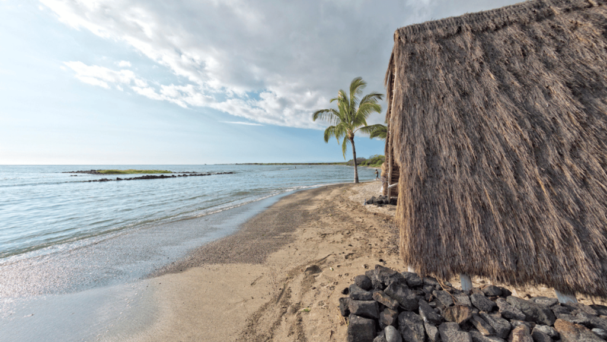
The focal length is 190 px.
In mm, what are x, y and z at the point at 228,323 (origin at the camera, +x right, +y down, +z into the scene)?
(-978, 1990, 2539)

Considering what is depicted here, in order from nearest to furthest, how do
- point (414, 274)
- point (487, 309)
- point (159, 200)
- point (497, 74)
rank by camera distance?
point (487, 309), point (414, 274), point (497, 74), point (159, 200)

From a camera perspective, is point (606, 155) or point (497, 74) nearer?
point (606, 155)

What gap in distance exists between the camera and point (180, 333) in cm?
245

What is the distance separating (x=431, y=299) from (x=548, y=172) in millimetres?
2182

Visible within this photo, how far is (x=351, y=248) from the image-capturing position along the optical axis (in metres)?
4.49

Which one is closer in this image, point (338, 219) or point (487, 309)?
point (487, 309)

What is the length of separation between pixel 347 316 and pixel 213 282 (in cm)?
244

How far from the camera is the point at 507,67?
3166 millimetres

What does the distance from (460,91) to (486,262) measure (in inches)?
101

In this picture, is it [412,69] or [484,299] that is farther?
[412,69]

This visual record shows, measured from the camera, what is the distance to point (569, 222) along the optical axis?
225cm

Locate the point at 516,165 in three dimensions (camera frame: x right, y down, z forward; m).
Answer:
(2.81, -0.07, 2.57)

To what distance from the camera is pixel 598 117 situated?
8.20 feet

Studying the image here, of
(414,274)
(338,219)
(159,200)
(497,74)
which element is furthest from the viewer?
(159,200)

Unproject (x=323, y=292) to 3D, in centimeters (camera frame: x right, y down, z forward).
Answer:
(31, 186, 299)

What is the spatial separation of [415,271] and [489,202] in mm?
1318

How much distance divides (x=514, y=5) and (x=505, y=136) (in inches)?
120

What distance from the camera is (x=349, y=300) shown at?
7.77 ft

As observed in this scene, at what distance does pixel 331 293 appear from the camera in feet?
9.66

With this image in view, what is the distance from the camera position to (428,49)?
3615 mm

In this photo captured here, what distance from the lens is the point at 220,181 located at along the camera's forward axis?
2598 centimetres

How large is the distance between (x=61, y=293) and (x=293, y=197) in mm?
9779
